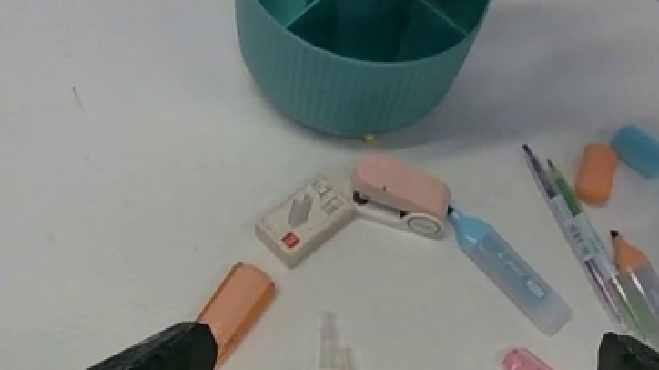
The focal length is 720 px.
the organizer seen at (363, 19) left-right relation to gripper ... left
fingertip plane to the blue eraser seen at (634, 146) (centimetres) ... 30.4
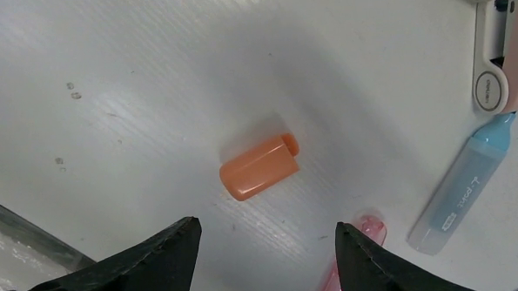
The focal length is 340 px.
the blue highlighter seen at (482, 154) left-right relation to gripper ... right
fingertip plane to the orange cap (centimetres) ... 4.3
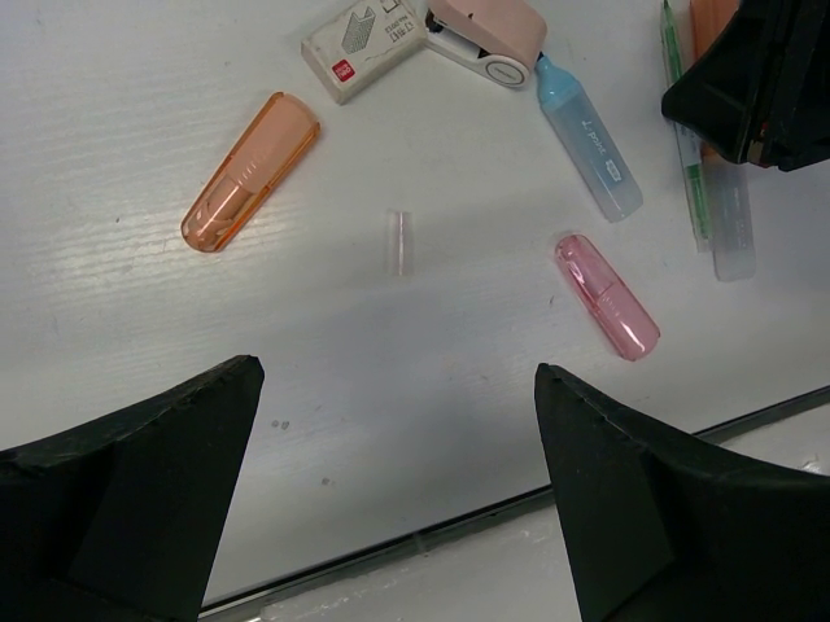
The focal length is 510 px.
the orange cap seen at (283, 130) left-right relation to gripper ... left
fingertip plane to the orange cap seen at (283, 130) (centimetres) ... 13.4
